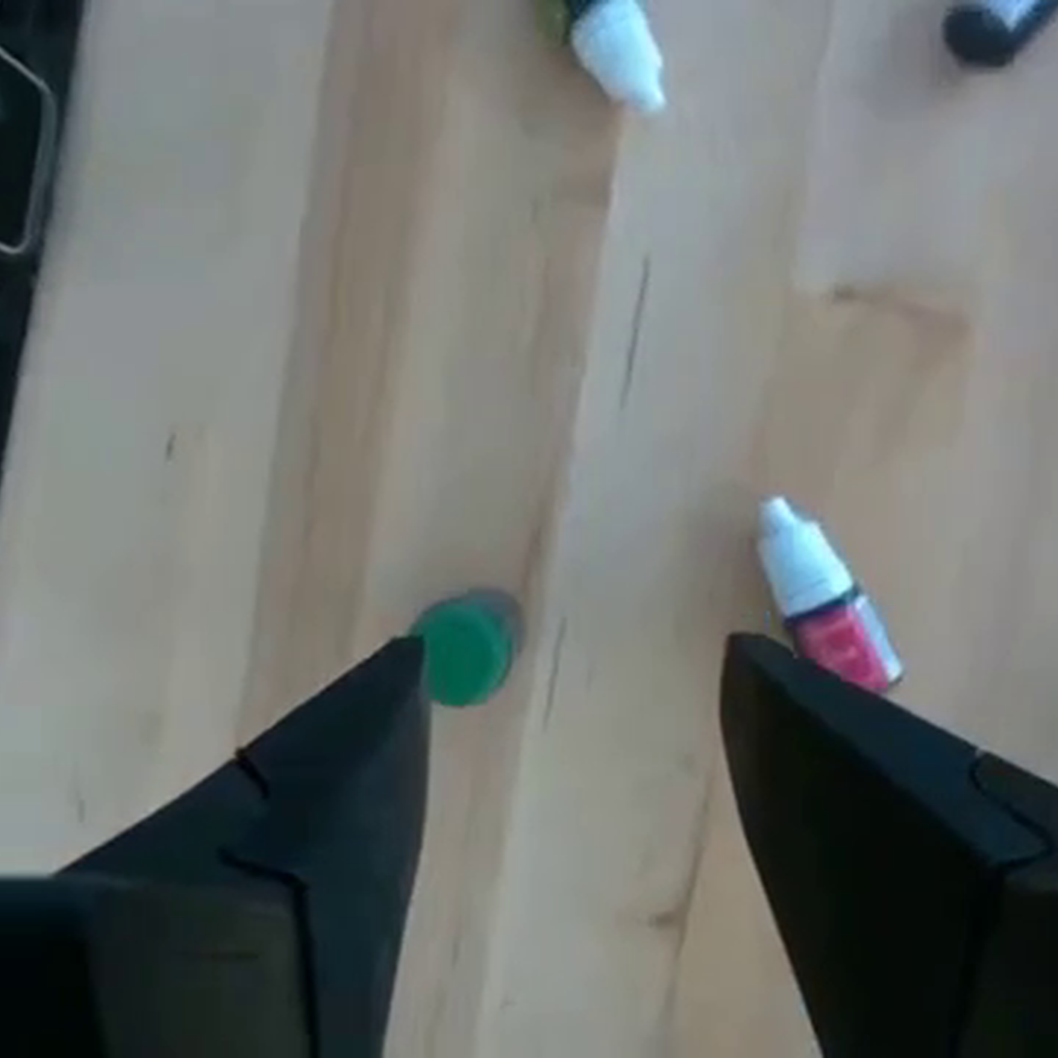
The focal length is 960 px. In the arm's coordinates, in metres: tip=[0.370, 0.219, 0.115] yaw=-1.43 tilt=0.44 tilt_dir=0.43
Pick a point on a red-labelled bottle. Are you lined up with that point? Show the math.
Red-labelled bottle: pixel (827, 612)
Where the gripper would land: (613, 633)
Error right in the image ≈ 0.046 m
Error up in the image ≈ 0.006 m
Image right, in the arm's axes = (cos(yaw), sin(yaw)) = (cos(-1.43), sin(-1.43)) = (0.140, -0.990)
Image up, in the arm's axes = (-sin(yaw), cos(yaw)) = (0.990, 0.140)
Move = error right × image right + error up × image up = 0.046 × (0.140, -0.990) + 0.006 × (0.990, 0.140) = (0.012, -0.045) m
Goal = tip + move = (0.370, 0.219) + (0.012, -0.045) = (0.382, 0.174) m
Distance to move = √(0.012² + (-0.045)²) = 0.047 m
Lined up (within 0.02 m)? 0.047 ≥ 0.02, so no
